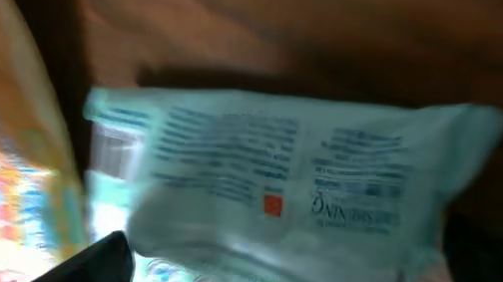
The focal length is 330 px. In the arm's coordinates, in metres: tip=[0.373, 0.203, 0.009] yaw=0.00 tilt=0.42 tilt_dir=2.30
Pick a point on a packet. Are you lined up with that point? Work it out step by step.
Packet: at (290, 185)
Spot straight below the gripper: (276, 252)
Gap right in the picture ≈ 0.005 m
Gap up in the picture ≈ 0.022 m
Picture right, in the arm's axes = (cos(yaw), sin(yaw)) = (cos(0.00), sin(0.00)) = (1.000, 0.000)
Picture up, in the arm's axes = (-sin(yaw), cos(yaw)) = (0.000, 1.000)
Move = gap right × picture right + gap up × picture up = 0.005 × (1.000, 0.000) + 0.022 × (0.000, 1.000) = (0.005, 0.022) m
New position = tip + move = (0.373, 0.203) + (0.005, 0.022) = (0.378, 0.225) m
Distance to move = √(0.005² + 0.022²) = 0.023 m
Lined up (within 0.02 m)? 0.023 ≥ 0.02, so no
